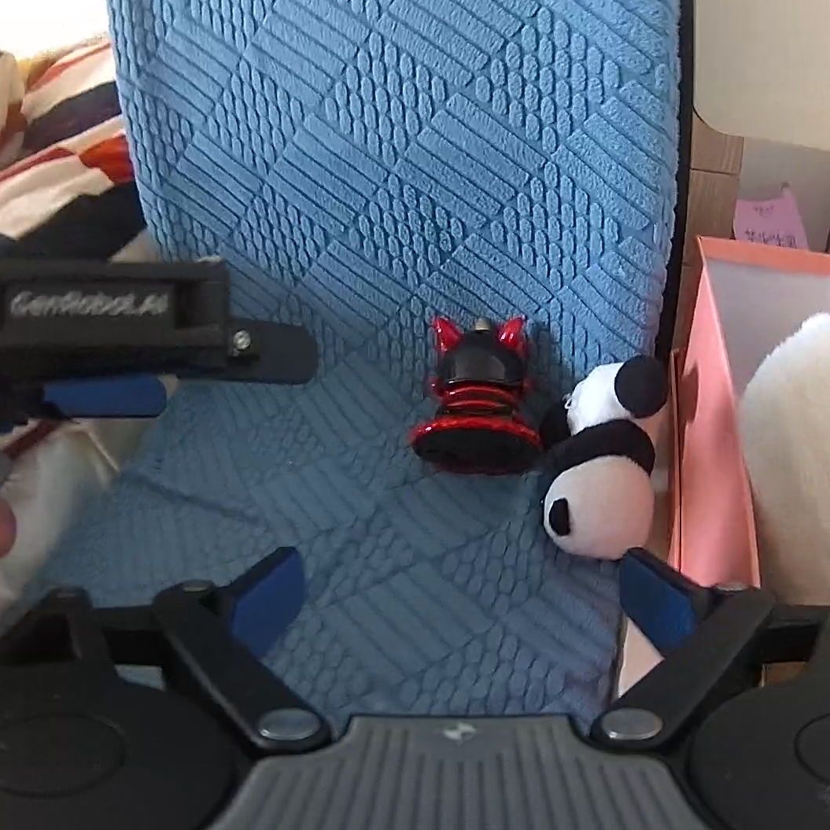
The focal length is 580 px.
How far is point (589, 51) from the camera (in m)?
0.219
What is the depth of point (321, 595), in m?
0.286
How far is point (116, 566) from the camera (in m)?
0.301
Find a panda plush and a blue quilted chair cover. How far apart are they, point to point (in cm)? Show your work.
Panda plush: pixel (599, 436), depth ≈ 27.9 cm
Blue quilted chair cover: pixel (402, 127), depth ≈ 27.1 cm
Difference across the image ≈ 18.8 cm
Depth difference = 27.9 - 27.1 = 0.8 cm
Total distance = sqrt(difference across the image^2 + depth difference^2) = sqrt(18.8^2 + 0.8^2) = 18.8 cm
